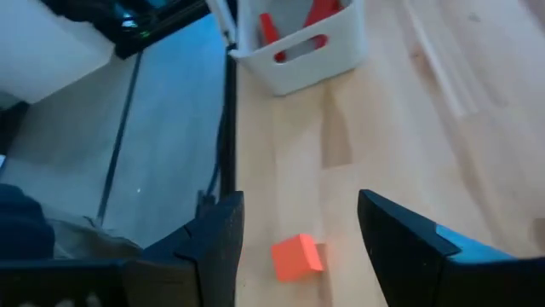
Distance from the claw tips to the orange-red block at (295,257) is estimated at 13.0 cm.
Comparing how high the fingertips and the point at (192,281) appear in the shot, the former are higher.
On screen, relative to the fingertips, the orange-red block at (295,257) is lower.
